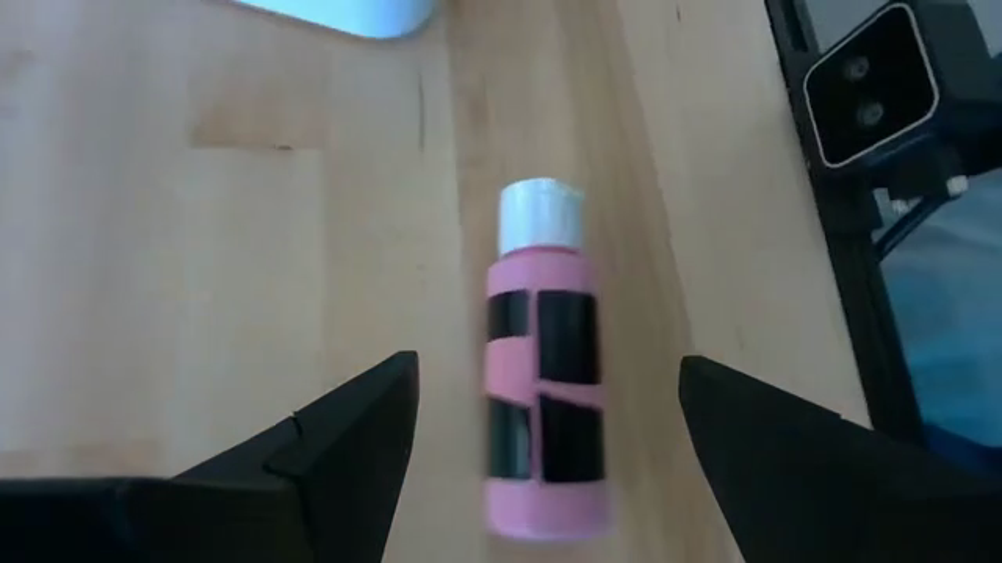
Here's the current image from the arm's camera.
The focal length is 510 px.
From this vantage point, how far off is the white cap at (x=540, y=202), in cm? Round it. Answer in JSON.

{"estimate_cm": 15}

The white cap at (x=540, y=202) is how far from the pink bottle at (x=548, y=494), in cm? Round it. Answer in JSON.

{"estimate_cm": 8}

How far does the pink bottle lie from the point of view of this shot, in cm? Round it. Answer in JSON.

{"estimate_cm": 13}

